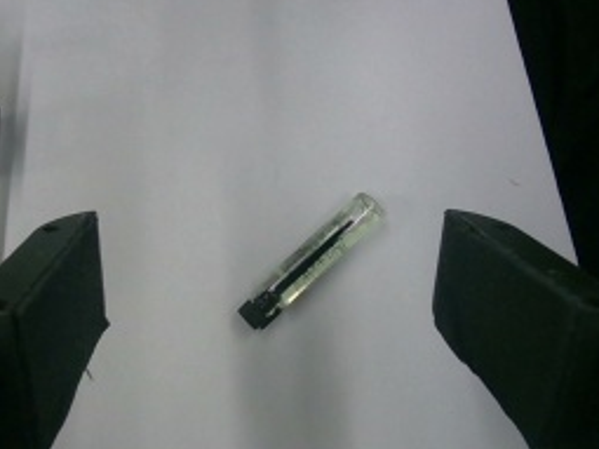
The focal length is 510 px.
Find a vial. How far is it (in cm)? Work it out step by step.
Location: (313, 262)
Edges: (245, 321), (375, 202)
Size in pixels = √((375 − 245)² + (321 − 202)²) = 176 px
True size ≈ 5.2 cm
Depth = focal length × true size / size in pixels = 510 × 5.2 / 176 = 15.1 cm
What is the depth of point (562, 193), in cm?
21.5
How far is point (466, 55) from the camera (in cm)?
17.1
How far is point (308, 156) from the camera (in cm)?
16.7
